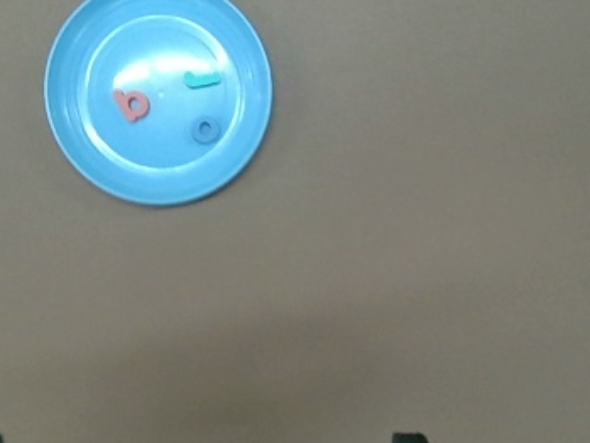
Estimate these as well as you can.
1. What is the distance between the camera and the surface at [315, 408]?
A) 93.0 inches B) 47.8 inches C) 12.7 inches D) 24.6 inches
D) 24.6 inches
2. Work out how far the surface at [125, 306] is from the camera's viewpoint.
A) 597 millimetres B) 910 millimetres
A) 597 millimetres
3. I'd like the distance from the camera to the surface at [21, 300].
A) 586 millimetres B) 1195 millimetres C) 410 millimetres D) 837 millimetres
A) 586 millimetres
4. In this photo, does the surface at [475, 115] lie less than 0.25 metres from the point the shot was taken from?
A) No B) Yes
A) No
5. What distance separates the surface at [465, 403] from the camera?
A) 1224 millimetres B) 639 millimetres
B) 639 millimetres
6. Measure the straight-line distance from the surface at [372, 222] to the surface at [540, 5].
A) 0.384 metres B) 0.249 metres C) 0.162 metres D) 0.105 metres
B) 0.249 metres
